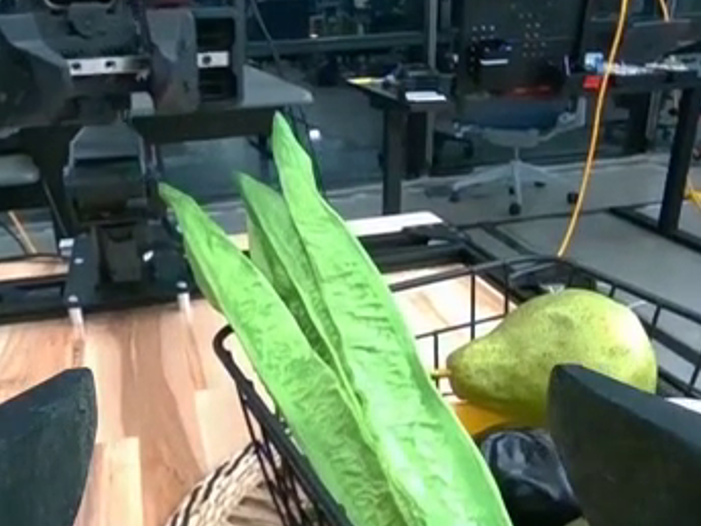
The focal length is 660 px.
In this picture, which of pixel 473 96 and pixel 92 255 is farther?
pixel 473 96

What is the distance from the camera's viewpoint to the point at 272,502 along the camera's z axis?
1.255 ft

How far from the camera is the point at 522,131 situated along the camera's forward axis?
11.150ft

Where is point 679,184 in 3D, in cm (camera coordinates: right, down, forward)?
(143.1, -34.3, 310.1)

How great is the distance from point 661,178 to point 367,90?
6.528 ft

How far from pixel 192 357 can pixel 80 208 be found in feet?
0.631

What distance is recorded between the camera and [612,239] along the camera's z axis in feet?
10.223

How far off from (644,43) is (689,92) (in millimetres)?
426

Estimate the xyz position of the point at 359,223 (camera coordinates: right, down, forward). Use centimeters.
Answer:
(0.8, -4.9, 83.1)

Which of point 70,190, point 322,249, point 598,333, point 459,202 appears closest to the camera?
point 598,333

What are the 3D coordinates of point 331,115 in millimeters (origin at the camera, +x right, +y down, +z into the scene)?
(-121, -814, 3680)

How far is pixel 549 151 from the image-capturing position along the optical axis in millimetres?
3812

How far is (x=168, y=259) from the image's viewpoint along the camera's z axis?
67.0 centimetres

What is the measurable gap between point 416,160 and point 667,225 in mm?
1248

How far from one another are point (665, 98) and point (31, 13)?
4062 mm

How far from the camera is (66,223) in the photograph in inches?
33.88

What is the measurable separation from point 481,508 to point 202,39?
0.317m

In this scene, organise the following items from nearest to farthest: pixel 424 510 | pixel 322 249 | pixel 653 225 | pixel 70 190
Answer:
1. pixel 424 510
2. pixel 322 249
3. pixel 70 190
4. pixel 653 225

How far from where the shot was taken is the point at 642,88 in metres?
2.593

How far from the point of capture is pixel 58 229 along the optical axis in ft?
2.875

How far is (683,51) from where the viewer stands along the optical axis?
2.724 metres

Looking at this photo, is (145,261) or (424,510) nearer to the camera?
(424,510)

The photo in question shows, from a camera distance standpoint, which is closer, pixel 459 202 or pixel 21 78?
pixel 21 78
